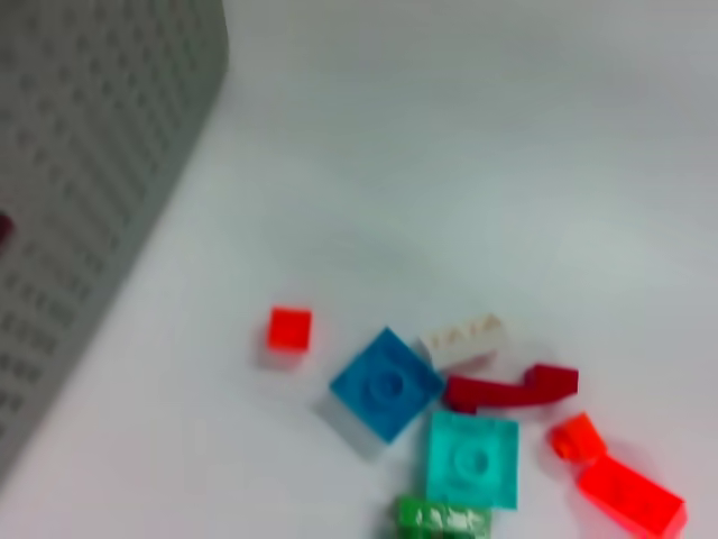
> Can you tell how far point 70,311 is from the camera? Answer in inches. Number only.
8.8
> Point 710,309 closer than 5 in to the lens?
No.
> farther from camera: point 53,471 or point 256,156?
point 256,156
